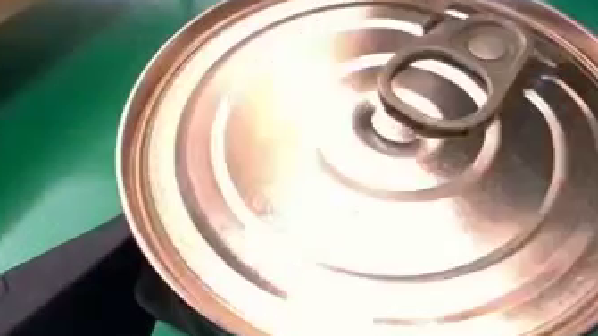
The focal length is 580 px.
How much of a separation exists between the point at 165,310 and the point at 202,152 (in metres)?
0.025

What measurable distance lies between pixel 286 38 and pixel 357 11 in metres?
0.015

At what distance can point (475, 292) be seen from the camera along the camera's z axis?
78 mm

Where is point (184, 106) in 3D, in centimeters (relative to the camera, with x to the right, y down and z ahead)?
(-1.9, -1.0, 9.8)

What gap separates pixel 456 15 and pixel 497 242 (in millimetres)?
48

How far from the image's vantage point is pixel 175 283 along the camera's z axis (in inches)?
3.13

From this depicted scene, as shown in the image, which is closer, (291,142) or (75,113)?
(291,142)

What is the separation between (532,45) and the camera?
100 millimetres

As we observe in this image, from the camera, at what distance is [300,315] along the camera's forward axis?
3.07 inches

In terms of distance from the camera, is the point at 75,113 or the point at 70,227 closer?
the point at 70,227

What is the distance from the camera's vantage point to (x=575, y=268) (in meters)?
0.078

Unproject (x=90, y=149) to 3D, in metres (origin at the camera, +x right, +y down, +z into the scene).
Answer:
(-0.079, -0.007, 0.224)

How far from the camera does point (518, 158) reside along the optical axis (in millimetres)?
89

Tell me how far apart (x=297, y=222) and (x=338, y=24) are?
0.043 m

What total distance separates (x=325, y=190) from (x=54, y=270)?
1.53 inches

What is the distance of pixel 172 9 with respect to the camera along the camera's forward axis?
315mm

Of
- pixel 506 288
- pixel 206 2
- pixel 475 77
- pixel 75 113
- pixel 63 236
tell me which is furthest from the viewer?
pixel 206 2

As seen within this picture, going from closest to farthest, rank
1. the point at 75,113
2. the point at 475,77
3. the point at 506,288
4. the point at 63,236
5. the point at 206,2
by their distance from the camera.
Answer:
the point at 506,288 < the point at 475,77 < the point at 63,236 < the point at 75,113 < the point at 206,2

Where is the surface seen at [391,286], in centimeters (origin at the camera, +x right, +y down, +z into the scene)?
(1.3, 1.6, 7.9)

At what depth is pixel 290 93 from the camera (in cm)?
10.0

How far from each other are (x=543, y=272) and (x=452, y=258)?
0.012 meters

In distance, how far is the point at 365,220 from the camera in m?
0.086

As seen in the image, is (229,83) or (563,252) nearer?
(563,252)
